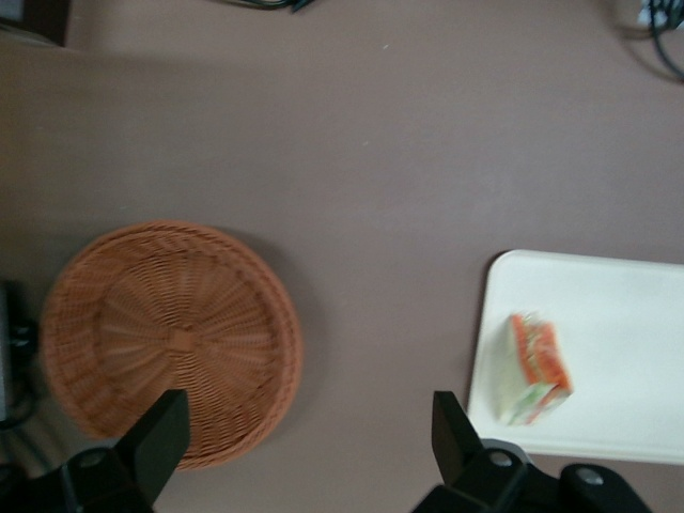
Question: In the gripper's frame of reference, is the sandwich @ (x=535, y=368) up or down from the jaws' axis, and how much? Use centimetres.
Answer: The gripper should go 11.0 centimetres down.

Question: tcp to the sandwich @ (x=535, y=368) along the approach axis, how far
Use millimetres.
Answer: Around 270 millimetres to go.

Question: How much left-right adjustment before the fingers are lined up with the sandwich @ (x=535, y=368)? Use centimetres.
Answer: For the sandwich @ (x=535, y=368): 22.2 centimetres right.

